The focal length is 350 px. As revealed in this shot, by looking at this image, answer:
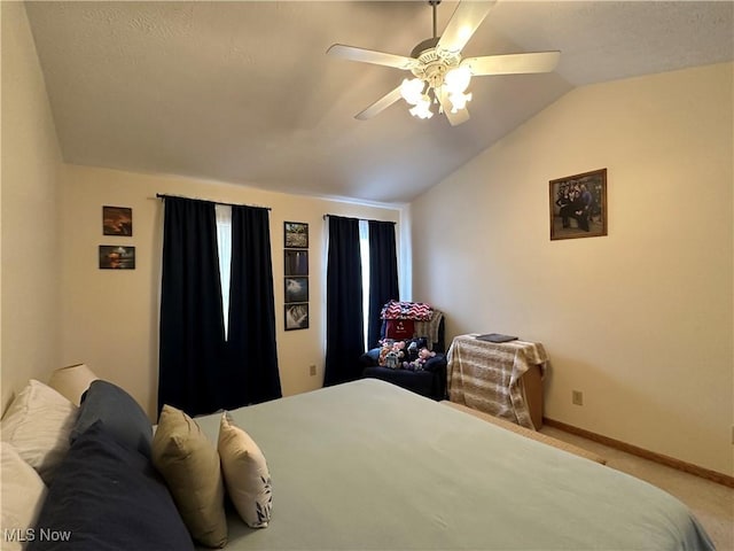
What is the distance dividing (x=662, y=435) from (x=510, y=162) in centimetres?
254

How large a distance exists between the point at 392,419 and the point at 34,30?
8.63ft

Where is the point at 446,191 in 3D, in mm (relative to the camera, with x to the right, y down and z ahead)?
(942, -996, 4195)

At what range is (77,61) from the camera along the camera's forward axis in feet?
6.43

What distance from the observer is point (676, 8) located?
1825mm

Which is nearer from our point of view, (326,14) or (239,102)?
(326,14)

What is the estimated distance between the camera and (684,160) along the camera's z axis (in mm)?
2422

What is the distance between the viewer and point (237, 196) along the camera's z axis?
359cm

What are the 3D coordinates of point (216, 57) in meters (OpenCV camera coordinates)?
(-0.88, -1.27, 2.07)

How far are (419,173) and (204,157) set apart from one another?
219 cm

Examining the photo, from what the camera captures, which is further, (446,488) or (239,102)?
(239,102)

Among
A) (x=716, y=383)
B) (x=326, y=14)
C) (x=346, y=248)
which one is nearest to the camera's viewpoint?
(x=326, y=14)

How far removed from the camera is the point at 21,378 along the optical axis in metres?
1.47

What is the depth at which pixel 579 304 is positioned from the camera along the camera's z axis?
2988 millimetres

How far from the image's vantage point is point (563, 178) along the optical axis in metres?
3.06

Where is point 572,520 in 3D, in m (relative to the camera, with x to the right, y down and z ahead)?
(0.64, 0.76, 1.10)

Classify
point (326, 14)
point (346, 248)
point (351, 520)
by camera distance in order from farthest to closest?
1. point (346, 248)
2. point (326, 14)
3. point (351, 520)

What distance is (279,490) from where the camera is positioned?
1285 millimetres

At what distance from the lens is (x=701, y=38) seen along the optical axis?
2.05 meters

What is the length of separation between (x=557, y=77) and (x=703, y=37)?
0.89m

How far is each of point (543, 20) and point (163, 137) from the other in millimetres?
2670

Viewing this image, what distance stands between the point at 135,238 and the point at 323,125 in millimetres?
1899

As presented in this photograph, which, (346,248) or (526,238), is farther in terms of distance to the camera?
(346,248)
